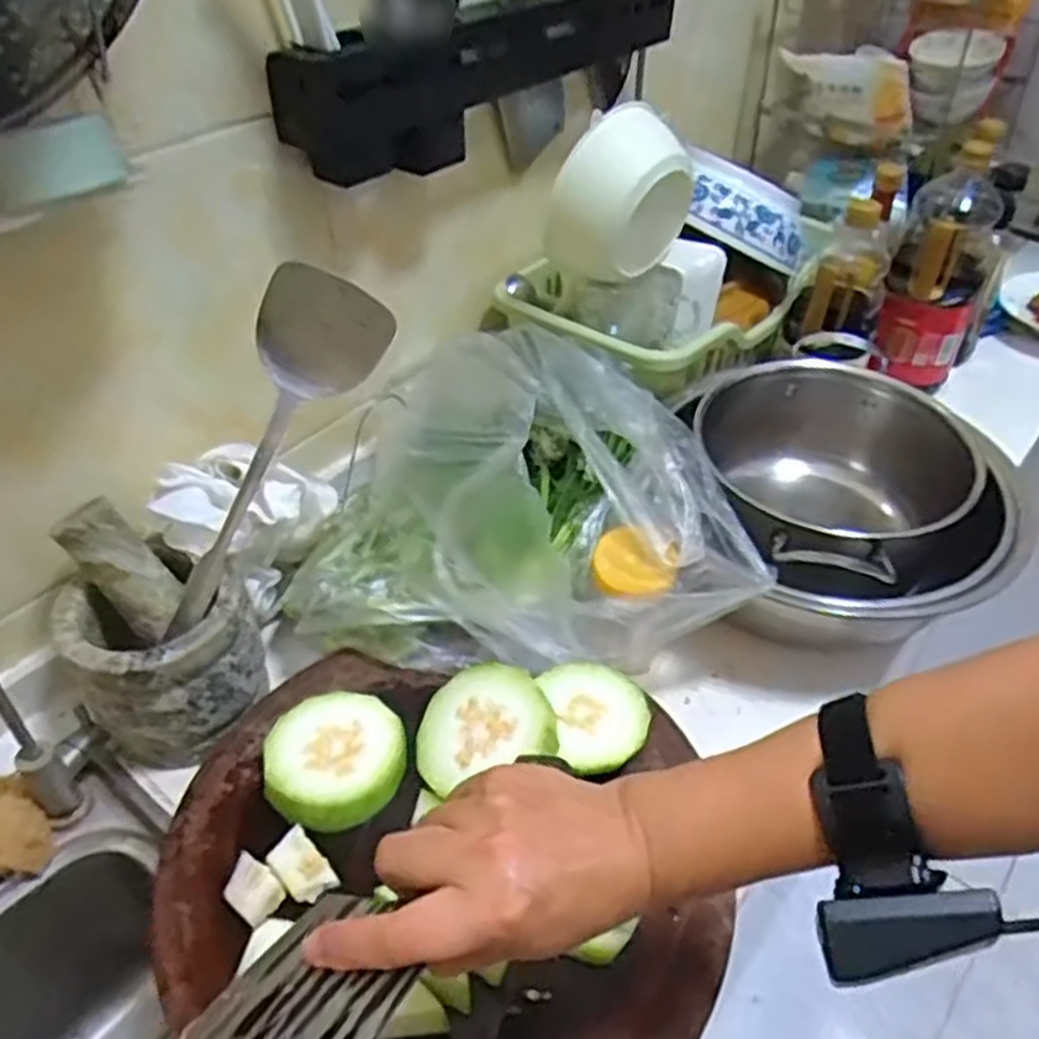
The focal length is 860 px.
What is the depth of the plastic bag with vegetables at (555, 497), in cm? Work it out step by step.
Opposite edges: (288, 585), (771, 585)
Physical size ≈ 40.9 cm
Apparent size = 771 - 288 = 483 px
Distance from the camera = focal length * physical size / apparent size = 860 * 40.9 / 483 = 72.8 cm
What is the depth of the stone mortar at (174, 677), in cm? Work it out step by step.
Opposite edges: (53, 648), (264, 648)
Physical size ≈ 16.7 cm
Apparent size = 264 - 53 = 211 px
Distance from the camera = focal length * physical size / apparent size = 860 * 16.7 / 211 = 68.1 cm
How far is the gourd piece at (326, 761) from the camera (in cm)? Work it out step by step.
Opposite edges: (262, 761), (407, 761)
Physical size ≈ 10.5 cm
Apparent size = 407 - 262 = 145 px
Distance from the camera = focal length * physical size / apparent size = 860 * 10.5 / 145 = 62.3 cm
